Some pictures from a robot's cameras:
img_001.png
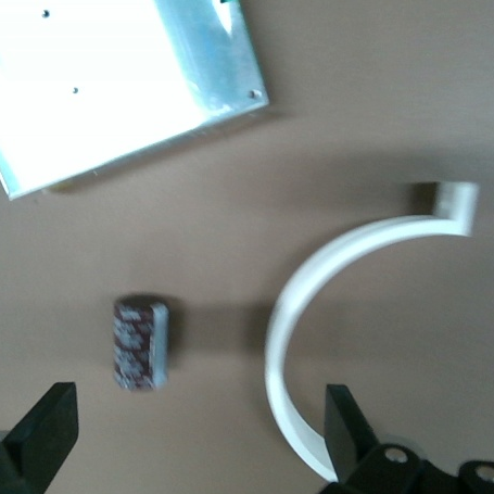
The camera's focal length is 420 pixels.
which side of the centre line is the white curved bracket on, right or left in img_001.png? right
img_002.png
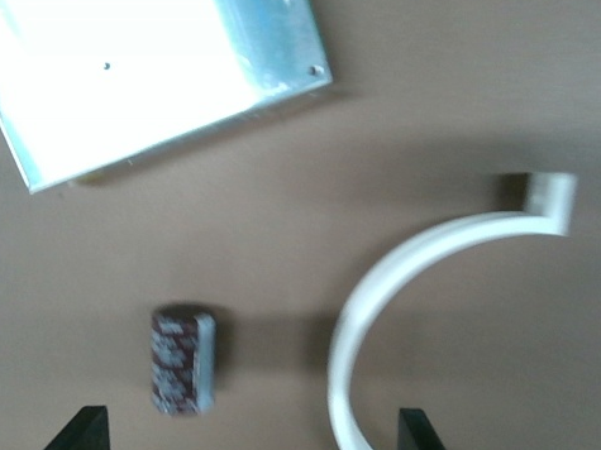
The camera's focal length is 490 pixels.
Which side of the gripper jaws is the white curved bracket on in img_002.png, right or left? right
